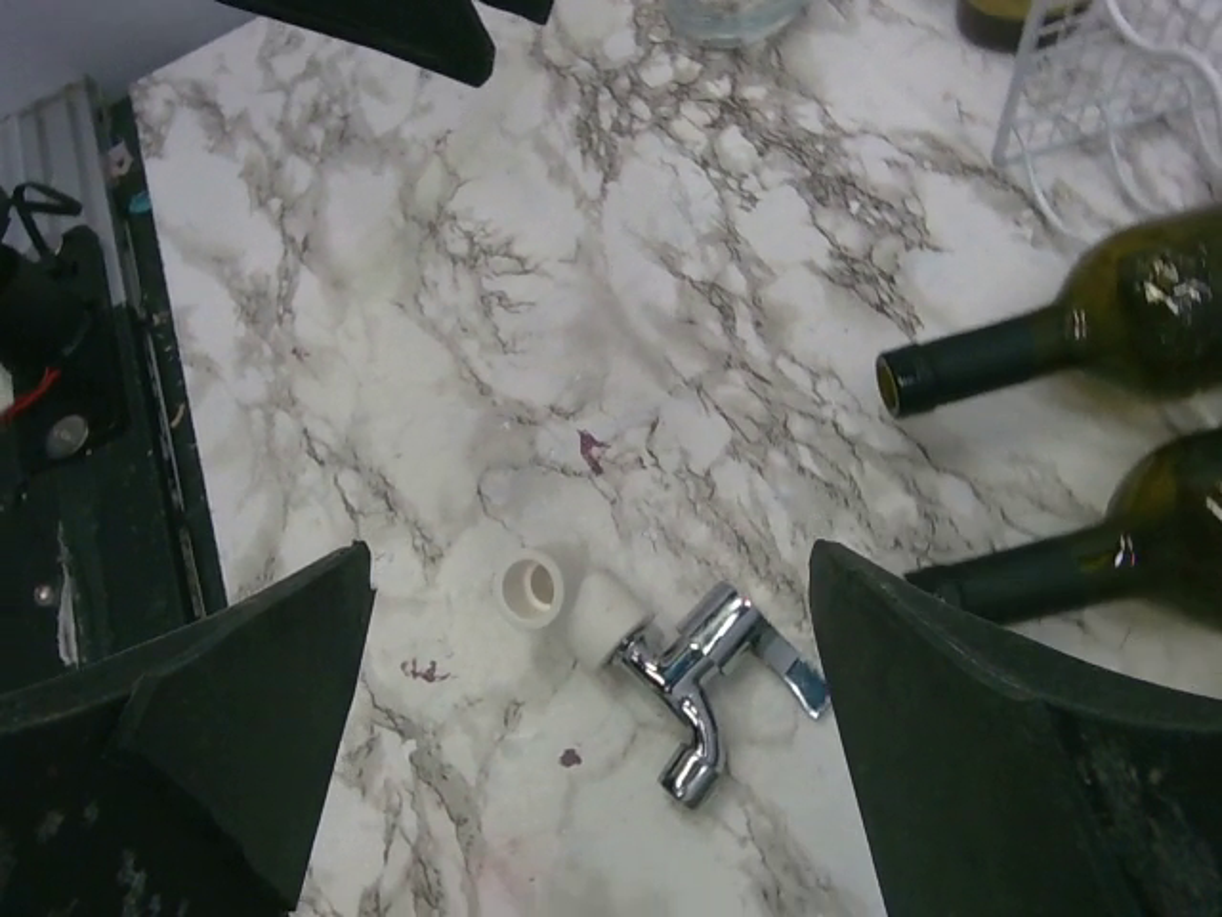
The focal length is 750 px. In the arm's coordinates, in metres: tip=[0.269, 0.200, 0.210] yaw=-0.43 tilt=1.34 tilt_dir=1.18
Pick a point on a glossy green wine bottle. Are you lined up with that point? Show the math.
Glossy green wine bottle: at (1135, 316)
Spot straight below the gripper: (689, 702)
Error right in the picture: about 0.183 m
Error up in the picture: about 0.126 m
Picture right, in the arm's axes = (cos(yaw), sin(yaw)) = (cos(-0.43), sin(-0.43)) = (0.909, -0.417)
Picture up, in the arm's axes = (-sin(yaw), cos(yaw)) = (0.417, 0.909)
Move = error right * picture right + error up * picture up = 0.183 * (0.909, -0.417) + 0.126 * (0.417, 0.909) = (0.219, 0.038) m
New position = tip + move = (0.269, 0.200) + (0.219, 0.038) = (0.488, 0.238) m
Length of the move = sqrt(0.219^2 + 0.038^2) = 0.222 m
Lined up (within 0.02 m)? 0.222 >= 0.02, so no
